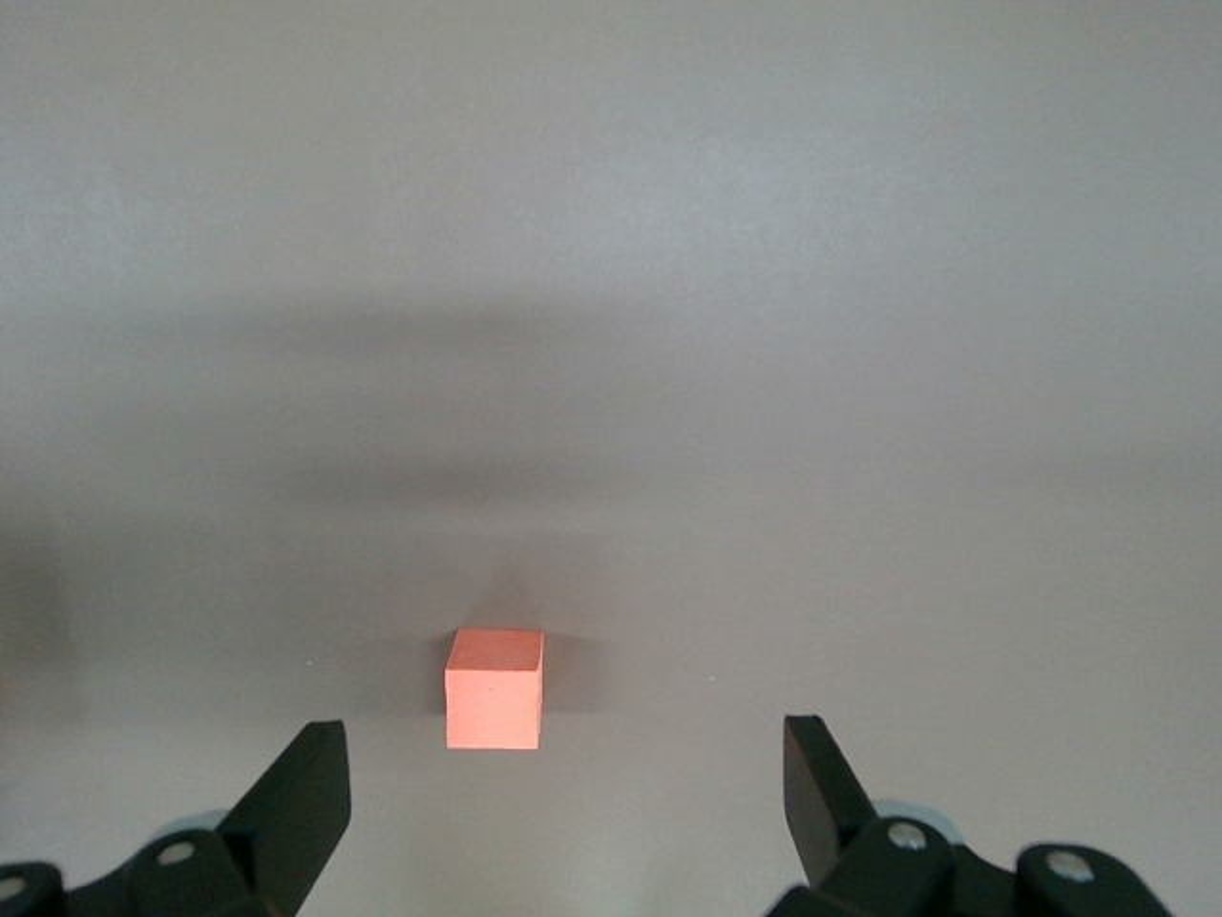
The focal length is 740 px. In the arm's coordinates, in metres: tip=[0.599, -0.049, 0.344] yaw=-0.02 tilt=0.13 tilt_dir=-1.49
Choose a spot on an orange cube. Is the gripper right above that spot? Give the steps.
Orange cube: at (493, 669)
Where the gripper would land: (586, 422)
Offset right in the image ≈ -0.064 m
Offset up in the image ≈ -0.154 m
Image right, in the arm's axes = (cos(yaw), sin(yaw)) = (cos(-0.02), sin(-0.02)) = (1.000, -0.020)
Image up, in the arm's axes = (-sin(yaw), cos(yaw)) = (0.020, 1.000)
Move = offset right * image right + offset up * image up = -0.064 * (1.000, -0.020) + (-0.154) * (0.020, 1.000) = (-0.067, -0.153) m
Goal = tip + move = (0.599, -0.049) + (-0.067, -0.153) = (0.532, -0.202) m
Distance to move = sqrt((-0.067)^2 + (-0.153)^2) = 0.167 m
Lined up (within 0.02 m)? 0.167 >= 0.02, so no
